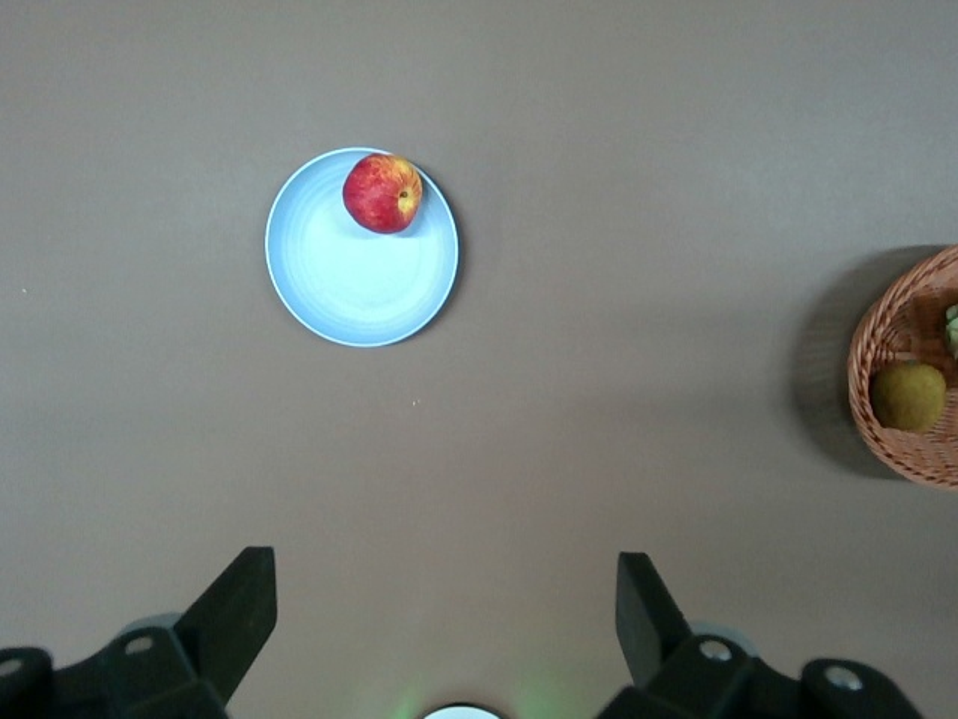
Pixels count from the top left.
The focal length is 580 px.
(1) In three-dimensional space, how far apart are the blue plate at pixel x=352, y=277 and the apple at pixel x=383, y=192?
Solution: 11.4 cm
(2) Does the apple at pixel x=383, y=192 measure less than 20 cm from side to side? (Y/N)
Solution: Y
